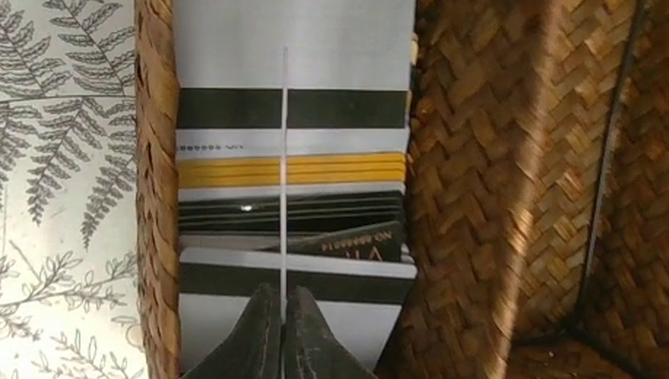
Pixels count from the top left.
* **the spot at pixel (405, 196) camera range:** 23.0 centimeters
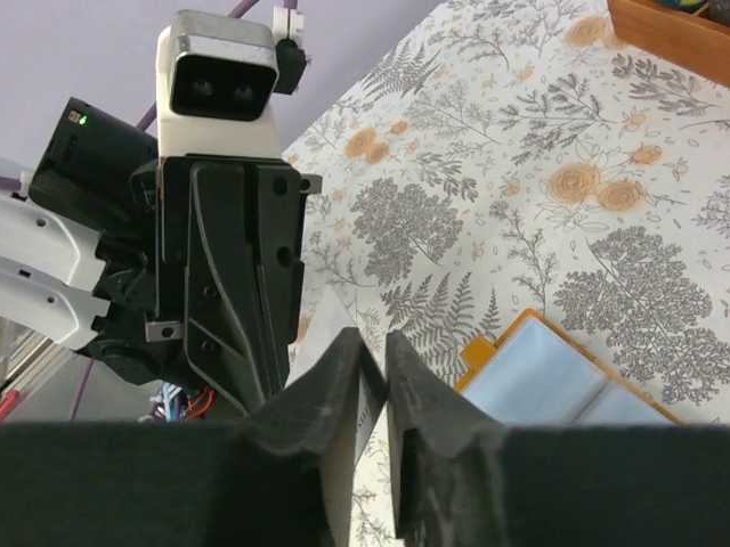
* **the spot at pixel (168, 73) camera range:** 21.4 centimeters
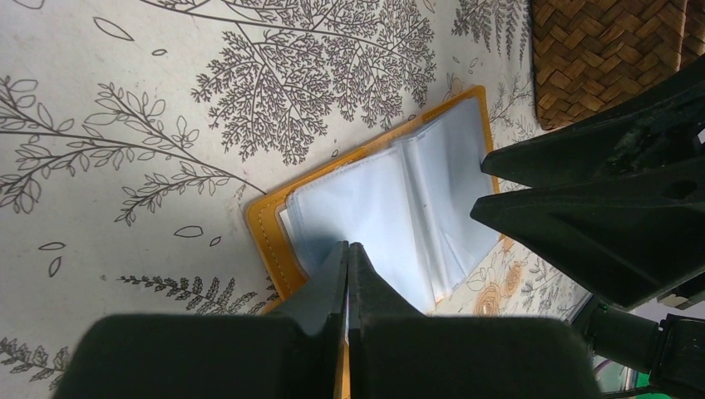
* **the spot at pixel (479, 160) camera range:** 21.1 centimeters
